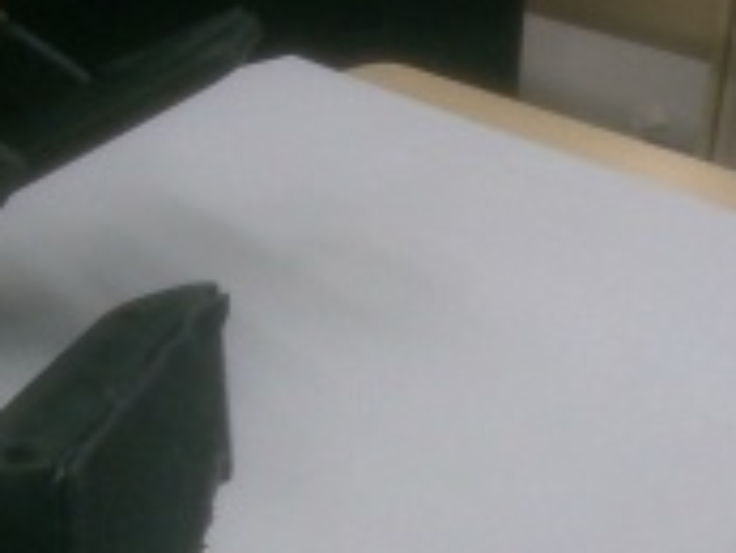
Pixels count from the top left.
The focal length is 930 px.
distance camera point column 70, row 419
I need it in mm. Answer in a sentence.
Point column 70, row 419 appears at a camera distance of 73 millimetres.
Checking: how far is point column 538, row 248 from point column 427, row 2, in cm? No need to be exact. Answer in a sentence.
Measured point to point, point column 538, row 248 and point column 427, row 2 are 133 centimetres apart.
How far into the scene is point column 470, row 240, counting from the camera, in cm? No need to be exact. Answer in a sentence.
Measured from the camera, point column 470, row 240 is 45 centimetres away.
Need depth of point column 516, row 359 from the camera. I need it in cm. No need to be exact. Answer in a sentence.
Measured from the camera, point column 516, row 359 is 37 centimetres away.
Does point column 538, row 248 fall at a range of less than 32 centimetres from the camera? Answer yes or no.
No
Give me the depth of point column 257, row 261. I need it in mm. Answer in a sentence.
The z-distance from the camera to point column 257, row 261 is 443 millimetres.
